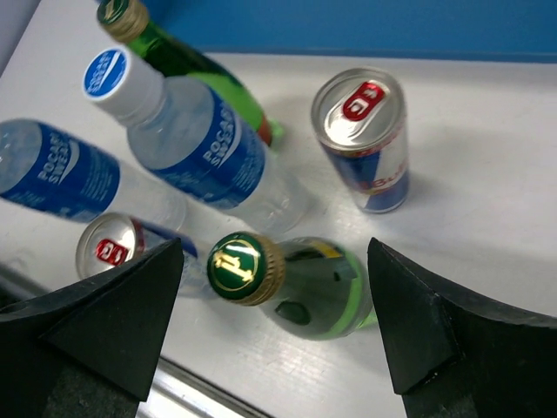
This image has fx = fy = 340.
To center on the can at 359,109, the arm must translate right.
The camera is separated from the can at 359,109 by 0.19 m.
